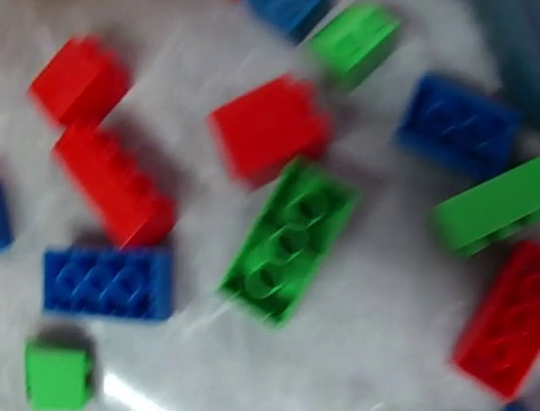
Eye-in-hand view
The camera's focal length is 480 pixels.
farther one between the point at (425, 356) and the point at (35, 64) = point at (35, 64)
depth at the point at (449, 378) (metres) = 0.20
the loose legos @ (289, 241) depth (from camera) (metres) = 0.20
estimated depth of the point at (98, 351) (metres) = 0.23
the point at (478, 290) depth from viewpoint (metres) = 0.20
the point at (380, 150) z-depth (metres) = 0.21
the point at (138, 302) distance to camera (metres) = 0.21
